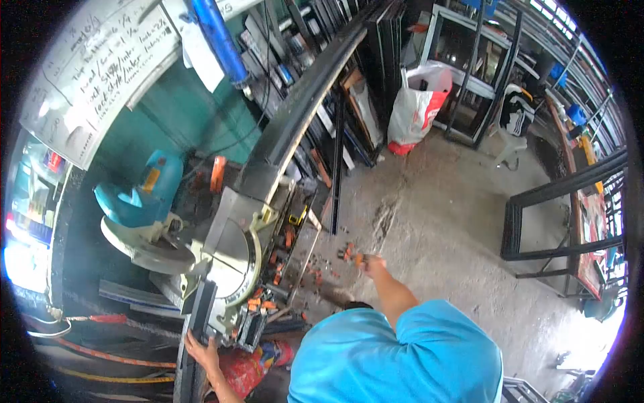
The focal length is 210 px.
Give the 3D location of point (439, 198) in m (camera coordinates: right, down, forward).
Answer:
(0.925, -0.121, 1.425)

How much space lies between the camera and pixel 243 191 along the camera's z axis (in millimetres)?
649

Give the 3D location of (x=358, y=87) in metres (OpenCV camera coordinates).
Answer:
(0.245, -0.856, 1.185)

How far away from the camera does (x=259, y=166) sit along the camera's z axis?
2.169 ft

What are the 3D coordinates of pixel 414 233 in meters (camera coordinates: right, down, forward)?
(0.680, 0.141, 1.397)

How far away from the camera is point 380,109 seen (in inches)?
58.26

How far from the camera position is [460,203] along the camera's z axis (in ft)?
4.582

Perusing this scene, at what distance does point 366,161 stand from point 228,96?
1.072 meters

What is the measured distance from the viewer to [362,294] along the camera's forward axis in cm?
129.5

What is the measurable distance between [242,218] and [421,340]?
0.590 m

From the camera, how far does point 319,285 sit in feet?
4.487

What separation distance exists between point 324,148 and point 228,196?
2.898 feet

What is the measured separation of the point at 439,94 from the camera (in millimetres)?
926

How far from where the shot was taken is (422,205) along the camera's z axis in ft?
4.736

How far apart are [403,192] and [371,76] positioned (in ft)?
3.207

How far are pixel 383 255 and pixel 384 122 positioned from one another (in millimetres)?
1057

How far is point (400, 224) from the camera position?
143.4cm

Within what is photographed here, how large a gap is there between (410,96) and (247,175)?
0.970 m
